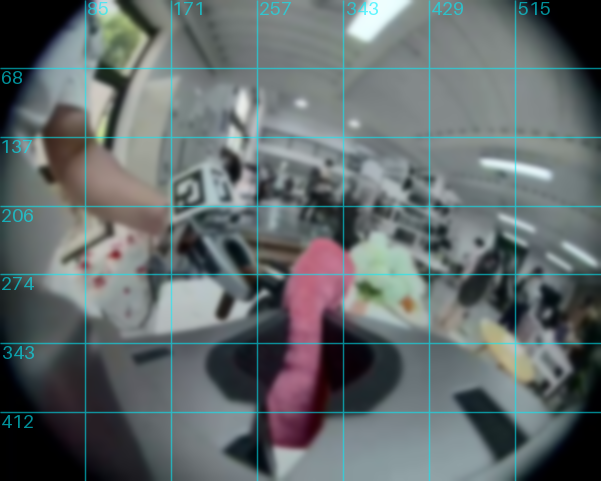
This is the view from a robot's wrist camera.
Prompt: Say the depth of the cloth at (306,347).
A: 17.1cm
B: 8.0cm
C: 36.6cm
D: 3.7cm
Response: B

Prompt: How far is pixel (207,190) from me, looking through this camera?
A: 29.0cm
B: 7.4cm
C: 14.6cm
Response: C

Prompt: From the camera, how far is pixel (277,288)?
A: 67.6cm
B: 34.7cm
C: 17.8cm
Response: C

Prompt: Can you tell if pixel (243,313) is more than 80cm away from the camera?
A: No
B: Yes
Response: A

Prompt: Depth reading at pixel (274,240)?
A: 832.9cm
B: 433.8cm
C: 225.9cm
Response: C

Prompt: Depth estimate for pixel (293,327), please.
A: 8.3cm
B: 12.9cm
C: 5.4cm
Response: A

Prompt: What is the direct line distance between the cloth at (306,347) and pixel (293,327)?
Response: 1.6cm

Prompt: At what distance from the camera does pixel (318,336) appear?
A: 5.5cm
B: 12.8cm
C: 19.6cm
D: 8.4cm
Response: D

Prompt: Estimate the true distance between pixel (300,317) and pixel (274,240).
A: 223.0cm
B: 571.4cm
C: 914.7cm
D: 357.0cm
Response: A

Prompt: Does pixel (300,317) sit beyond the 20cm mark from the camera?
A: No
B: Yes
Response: A

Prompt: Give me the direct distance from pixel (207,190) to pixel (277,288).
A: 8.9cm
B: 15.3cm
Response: B

